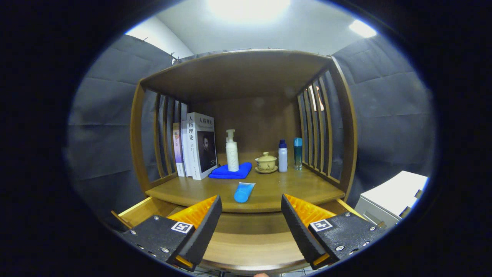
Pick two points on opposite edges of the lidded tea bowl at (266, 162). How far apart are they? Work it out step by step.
Actual size ≈ 6.8 cm
Endpoints: (256, 162), (275, 162)
Size in pixels = 275 − 256 = 19 px
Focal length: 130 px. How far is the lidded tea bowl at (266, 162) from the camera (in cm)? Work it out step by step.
Distance = focal length × actual size ÷ size in pixels = 130 × 6.8 ÷ 19 = 46.5 cm
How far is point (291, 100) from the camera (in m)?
0.525
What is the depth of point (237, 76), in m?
0.327
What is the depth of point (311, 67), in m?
0.252
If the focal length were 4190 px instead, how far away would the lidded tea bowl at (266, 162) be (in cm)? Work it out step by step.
Distance = focal length × actual size ÷ size in pixels = 4190 × 6.8 ÷ 19 = 1499.6 cm
